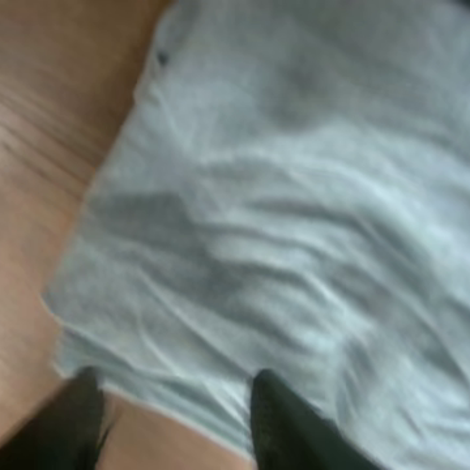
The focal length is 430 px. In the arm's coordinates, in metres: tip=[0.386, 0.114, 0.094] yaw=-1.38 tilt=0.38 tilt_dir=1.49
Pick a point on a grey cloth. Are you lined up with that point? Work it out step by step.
Grey cloth: pixel (337, 230)
Going straight down, the gripper lands at: (261, 242)
Offset right in the picture ≈ 0.030 m
Offset up in the picture ≈ 0.009 m
Picture right, in the arm's axes = (cos(yaw), sin(yaw)) = (cos(-1.38), sin(-1.38)) = (0.190, -0.982)
Picture up, in the arm's axes = (-sin(yaw), cos(yaw)) = (0.982, 0.190)
Move = offset right · picture right + offset up · picture up = 0.030 · (0.190, -0.982) + 0.009 · (0.982, 0.190) = (0.015, -0.028) m
Goal = tip + move = (0.386, 0.114) + (0.015, -0.028) = (0.401, 0.086) m
Length of the move = √(0.015² + (-0.028)²) = 0.032 m
Lined up (within 0.02 m)? 0.032 ≥ 0.02, so no
